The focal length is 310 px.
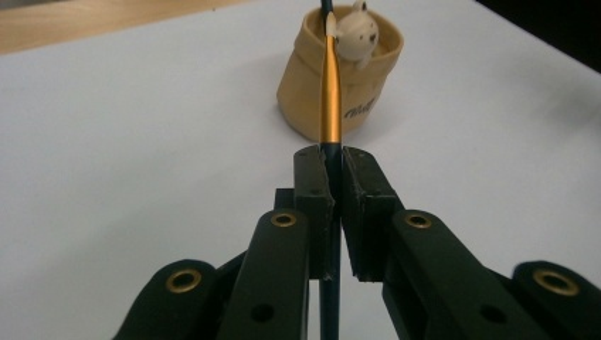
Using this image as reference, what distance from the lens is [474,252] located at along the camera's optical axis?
0.722 ft

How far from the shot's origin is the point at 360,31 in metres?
0.173

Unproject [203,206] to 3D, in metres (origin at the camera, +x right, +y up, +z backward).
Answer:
(-0.063, -0.024, -0.201)

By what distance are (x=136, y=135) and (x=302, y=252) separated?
0.204 meters

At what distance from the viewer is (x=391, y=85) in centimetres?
31.6

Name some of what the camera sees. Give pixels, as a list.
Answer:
- pencil [330,85]

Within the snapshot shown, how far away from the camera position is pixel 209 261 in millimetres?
181

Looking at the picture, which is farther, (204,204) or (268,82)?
(268,82)

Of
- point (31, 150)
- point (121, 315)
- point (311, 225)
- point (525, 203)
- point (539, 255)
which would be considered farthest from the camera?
point (525, 203)

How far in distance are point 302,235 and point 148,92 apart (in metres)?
0.232

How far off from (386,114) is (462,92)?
0.364ft

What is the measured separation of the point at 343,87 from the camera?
0.206 m

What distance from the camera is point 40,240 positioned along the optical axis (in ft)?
0.559

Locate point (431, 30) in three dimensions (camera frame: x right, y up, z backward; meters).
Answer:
(0.172, 0.183, -0.401)

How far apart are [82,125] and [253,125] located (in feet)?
0.399

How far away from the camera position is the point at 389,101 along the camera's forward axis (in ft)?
0.986

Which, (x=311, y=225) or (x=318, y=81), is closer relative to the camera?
(x=311, y=225)

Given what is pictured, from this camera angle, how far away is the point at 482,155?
0.924 ft
